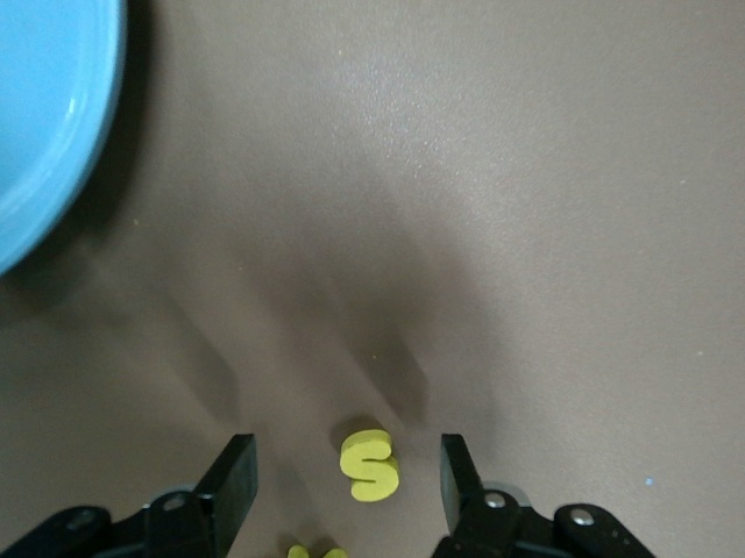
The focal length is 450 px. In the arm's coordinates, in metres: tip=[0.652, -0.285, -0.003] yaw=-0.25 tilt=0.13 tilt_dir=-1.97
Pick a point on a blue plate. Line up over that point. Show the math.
Blue plate: at (61, 45)
Spot straight below the gripper: (348, 452)
Gap right in the picture ~ -0.081 m
Gap up in the picture ~ 0.138 m
Picture right, in the arm's axes = (cos(yaw), sin(yaw)) = (cos(-0.25), sin(-0.25)) = (0.969, -0.247)
Picture up, in the arm's axes = (-sin(yaw), cos(yaw)) = (0.247, 0.969)
Move = gap right * picture right + gap up * picture up = -0.081 * (0.969, -0.247) + 0.138 * (0.247, 0.969) = (-0.044, 0.154) m
Goal = tip + move = (0.652, -0.285) + (-0.044, 0.154) = (0.608, -0.131) m
Distance to move = sqrt((-0.044)**2 + 0.154**2) = 0.160 m
Lined up before the move (within 0.02 m)? 0.160 >= 0.02, so no
